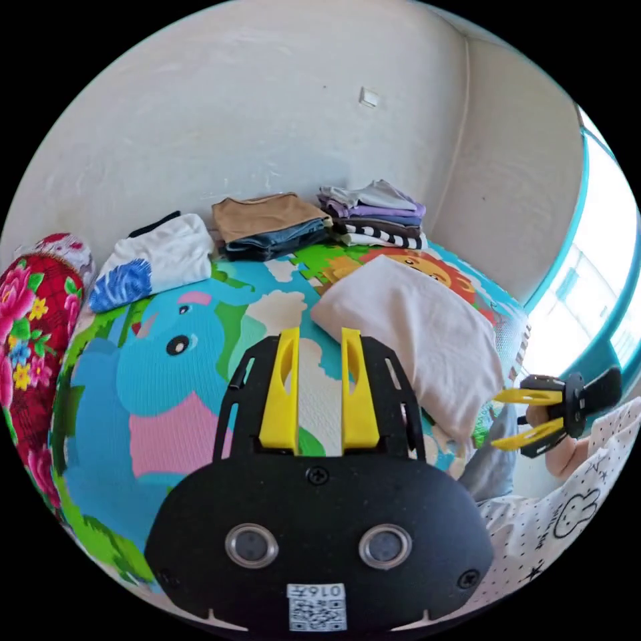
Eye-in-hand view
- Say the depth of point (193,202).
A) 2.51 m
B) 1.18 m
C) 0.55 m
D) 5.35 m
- C
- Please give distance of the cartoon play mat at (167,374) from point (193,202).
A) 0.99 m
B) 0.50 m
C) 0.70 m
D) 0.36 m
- C
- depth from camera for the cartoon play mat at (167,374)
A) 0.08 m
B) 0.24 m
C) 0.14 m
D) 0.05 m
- B
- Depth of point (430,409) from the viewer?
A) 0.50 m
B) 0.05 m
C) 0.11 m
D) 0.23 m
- D
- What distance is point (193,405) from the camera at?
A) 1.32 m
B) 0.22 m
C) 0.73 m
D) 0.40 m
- B
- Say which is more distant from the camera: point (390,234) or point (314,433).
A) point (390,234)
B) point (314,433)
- A
